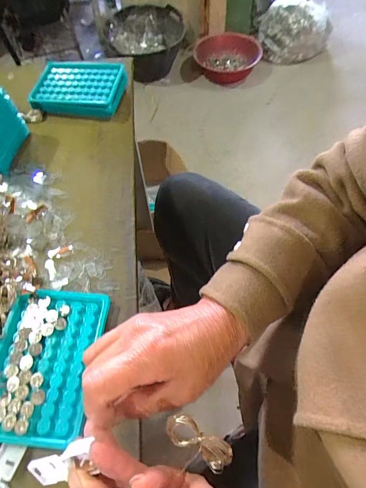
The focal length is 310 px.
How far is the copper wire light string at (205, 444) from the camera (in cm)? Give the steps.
Edges: (167, 420), (230, 463)
Real size ≈ 5.5 cm
Apparent size = √((230 − 167)² + (463 − 420)²) = 76 px
Distance = focal length × real size ÷ apparent size = 310 × 5.5 ÷ 76 = 22.4 cm
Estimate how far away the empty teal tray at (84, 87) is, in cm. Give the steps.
Edges: (34, 86), (125, 91)
Real size ≈ 14.2 cm
Apparent size = √((125 − 34)² + (91 − 86)²) = 91 px
Distance = focal length × real size ÷ apparent size = 310 × 14.2 ÷ 91 = 48.4 cm
